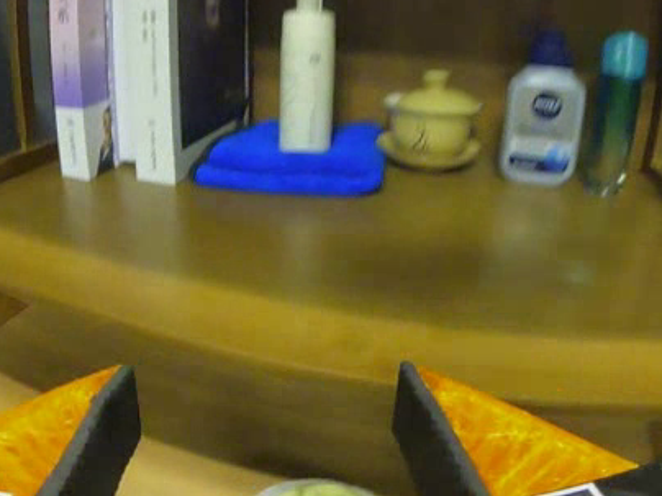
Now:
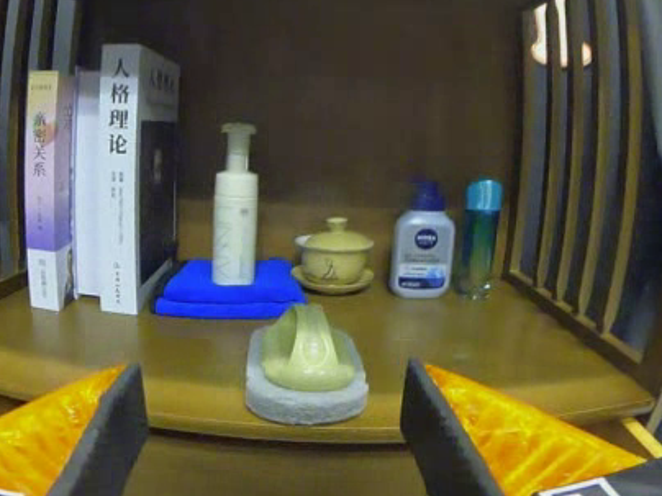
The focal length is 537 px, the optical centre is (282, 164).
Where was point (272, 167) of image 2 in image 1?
[362, 13]
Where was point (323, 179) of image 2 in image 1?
[426, 28]
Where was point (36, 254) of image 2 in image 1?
[64, 114]
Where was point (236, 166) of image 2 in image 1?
[307, 4]
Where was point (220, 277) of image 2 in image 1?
[286, 141]
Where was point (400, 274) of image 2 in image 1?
[512, 150]
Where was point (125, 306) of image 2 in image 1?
[162, 174]
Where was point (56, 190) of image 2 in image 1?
[83, 38]
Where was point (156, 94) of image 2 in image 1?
out of view
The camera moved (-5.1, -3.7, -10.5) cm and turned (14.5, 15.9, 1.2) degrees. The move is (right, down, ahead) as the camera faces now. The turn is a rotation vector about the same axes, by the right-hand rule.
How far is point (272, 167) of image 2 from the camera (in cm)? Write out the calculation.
In image 1: (362, 13)
Lens distortion: too large to triangulate
Depth by eye ~ 62.0 cm
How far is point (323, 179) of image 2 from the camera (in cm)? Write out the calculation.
In image 1: (426, 28)
Lens distortion: too large to triangulate
Depth by eye ~ 61.8 cm
